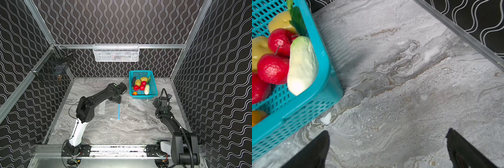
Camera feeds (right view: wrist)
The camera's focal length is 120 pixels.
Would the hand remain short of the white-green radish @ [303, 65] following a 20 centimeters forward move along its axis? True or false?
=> False.
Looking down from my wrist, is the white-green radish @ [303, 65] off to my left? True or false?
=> True.
